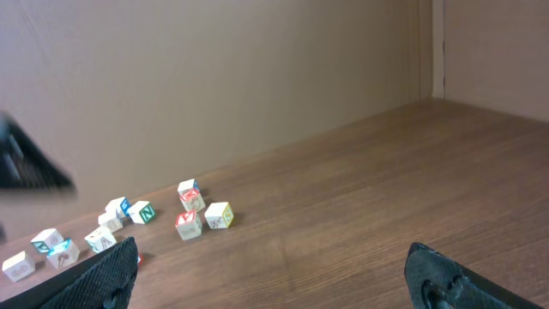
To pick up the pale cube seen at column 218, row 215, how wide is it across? 4.2 cm
